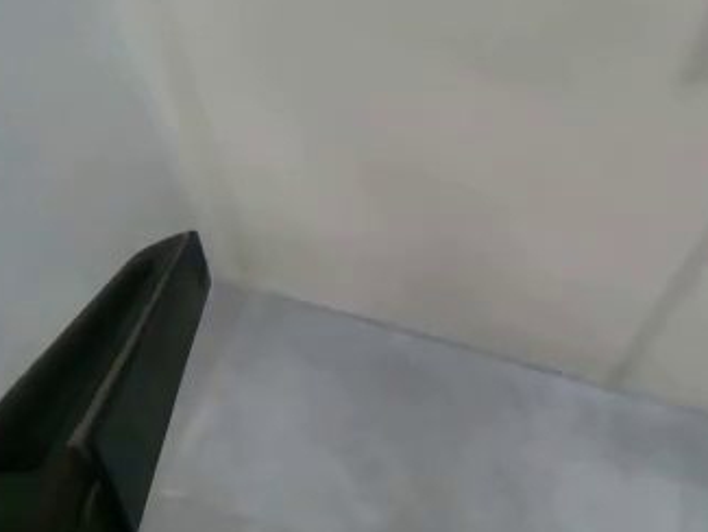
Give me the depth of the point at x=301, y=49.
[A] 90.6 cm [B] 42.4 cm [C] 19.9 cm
[B] 42.4 cm

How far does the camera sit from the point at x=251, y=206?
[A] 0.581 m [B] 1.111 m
[A] 0.581 m

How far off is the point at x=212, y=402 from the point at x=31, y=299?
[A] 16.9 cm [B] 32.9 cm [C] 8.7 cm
[B] 32.9 cm

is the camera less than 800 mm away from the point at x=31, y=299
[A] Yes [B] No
[A] Yes

